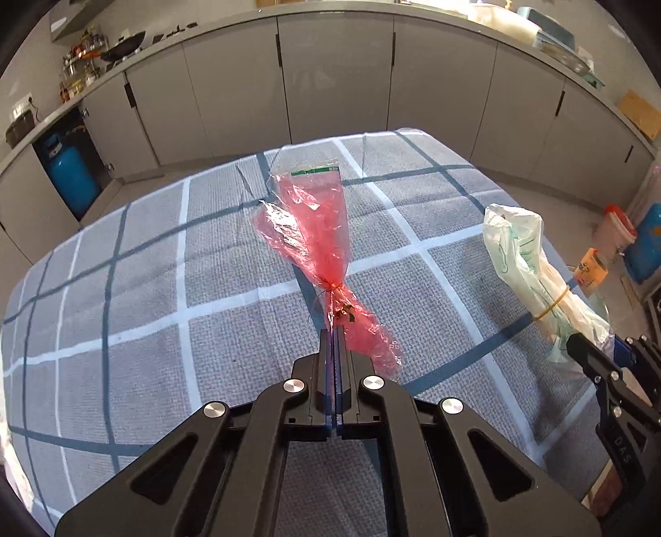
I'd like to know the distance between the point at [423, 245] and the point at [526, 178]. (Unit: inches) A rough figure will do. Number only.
53
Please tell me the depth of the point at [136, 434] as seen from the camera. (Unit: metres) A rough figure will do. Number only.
0.13
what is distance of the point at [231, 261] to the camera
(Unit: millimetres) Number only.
209
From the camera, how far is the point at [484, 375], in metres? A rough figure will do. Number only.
0.15
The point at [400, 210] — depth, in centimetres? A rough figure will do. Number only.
24
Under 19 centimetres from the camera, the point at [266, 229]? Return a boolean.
True
